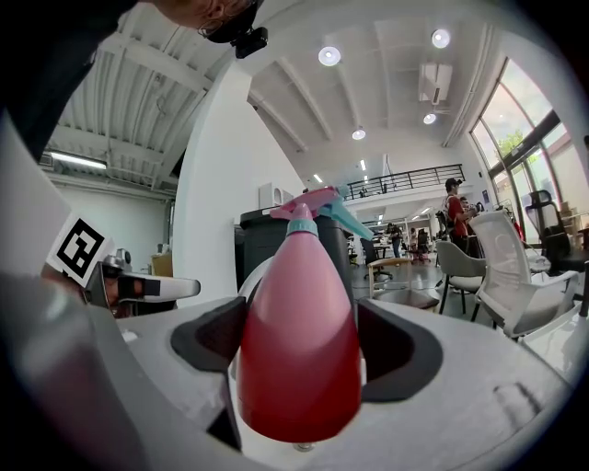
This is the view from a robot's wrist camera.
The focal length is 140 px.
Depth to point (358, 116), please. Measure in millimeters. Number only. 4422
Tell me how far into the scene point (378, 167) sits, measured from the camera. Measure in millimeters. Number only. 5668
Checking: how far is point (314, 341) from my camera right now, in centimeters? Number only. 5.8
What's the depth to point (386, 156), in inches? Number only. 205.0
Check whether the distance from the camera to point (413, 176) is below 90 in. no
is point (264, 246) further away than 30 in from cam no
